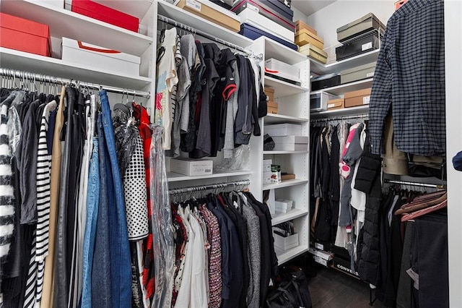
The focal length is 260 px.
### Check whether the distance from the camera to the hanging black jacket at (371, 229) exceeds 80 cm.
yep

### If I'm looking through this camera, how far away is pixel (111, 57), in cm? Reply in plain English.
I'd estimate 120 cm.

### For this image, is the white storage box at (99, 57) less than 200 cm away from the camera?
yep

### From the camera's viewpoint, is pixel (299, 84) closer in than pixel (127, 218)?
nope

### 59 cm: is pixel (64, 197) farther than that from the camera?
yep

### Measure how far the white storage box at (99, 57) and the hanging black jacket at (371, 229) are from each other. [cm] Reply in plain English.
My estimate is 176 cm.

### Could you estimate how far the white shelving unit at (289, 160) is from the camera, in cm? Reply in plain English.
The depth is 224 cm.

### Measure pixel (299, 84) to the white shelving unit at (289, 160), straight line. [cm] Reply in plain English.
About 63 cm.

